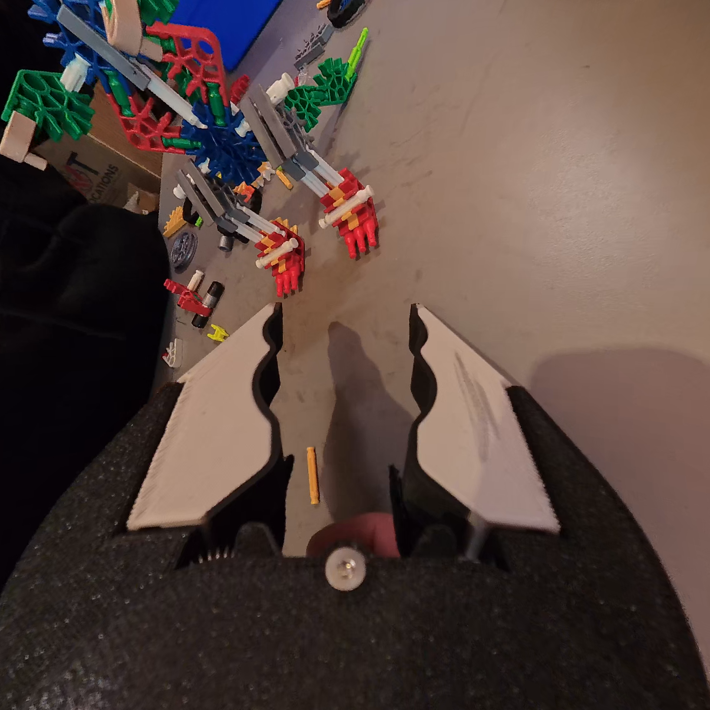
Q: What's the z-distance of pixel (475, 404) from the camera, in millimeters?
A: 88 mm
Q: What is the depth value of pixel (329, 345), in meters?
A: 0.185 m
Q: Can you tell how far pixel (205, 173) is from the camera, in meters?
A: 0.170 m
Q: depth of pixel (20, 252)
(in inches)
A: 9.7 in
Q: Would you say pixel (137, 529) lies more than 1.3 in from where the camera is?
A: yes
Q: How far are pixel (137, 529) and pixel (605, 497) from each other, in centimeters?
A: 8.5 cm
